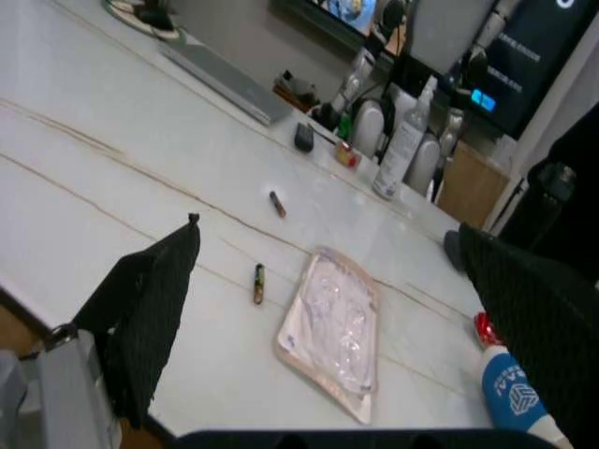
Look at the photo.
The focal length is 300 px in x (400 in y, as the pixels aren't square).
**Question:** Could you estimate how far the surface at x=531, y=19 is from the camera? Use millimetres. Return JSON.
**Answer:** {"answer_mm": 1860}

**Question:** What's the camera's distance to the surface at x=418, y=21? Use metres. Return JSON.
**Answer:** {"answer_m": 0.878}

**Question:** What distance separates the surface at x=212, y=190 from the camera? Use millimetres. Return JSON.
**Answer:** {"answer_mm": 443}

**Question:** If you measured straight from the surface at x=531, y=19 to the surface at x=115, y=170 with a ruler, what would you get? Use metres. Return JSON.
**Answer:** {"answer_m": 2.413}

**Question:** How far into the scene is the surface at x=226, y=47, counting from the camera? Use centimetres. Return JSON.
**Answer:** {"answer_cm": 253.2}

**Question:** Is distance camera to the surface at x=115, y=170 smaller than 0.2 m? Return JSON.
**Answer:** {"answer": false}

